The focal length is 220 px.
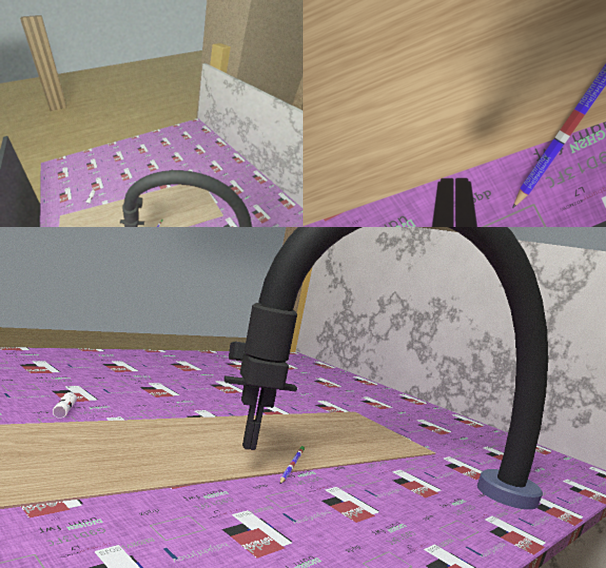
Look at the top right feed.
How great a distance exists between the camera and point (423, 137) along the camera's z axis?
0.14 m

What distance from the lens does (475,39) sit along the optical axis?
0.398 feet

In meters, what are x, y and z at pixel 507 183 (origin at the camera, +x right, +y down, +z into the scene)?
(0.036, 0.047, 0.147)

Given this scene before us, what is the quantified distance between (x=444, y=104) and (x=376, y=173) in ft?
0.21

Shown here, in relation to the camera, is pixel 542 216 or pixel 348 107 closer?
pixel 348 107

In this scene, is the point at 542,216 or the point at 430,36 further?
the point at 542,216

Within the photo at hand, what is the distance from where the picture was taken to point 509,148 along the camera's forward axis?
0.451 feet

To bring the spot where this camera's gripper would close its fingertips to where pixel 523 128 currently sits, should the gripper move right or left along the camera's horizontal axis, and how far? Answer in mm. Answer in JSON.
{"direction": "right", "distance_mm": 42}

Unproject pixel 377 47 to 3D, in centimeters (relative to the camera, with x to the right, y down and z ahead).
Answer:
(-4.3, -3.7, 12.2)

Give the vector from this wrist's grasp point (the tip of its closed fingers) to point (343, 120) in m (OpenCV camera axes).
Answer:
(-0.068, -0.033, 0.027)

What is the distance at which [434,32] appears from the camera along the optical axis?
0.12 m

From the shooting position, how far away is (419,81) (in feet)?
0.42

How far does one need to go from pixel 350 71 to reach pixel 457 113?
0.221 ft

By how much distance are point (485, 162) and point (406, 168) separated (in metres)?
0.05

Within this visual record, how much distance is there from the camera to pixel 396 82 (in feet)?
0.42

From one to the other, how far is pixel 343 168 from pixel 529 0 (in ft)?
0.49

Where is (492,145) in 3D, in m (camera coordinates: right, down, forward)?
(0.024, 0.020, 0.137)

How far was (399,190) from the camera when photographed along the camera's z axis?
5.72 inches

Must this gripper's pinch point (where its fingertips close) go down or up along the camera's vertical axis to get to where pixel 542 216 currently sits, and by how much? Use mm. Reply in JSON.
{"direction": "down", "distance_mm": 35}

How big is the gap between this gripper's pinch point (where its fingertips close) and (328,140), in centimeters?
8.7

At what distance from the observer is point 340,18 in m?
0.12

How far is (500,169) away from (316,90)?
125mm

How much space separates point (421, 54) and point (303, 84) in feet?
0.24

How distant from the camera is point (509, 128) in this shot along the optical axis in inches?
5.28
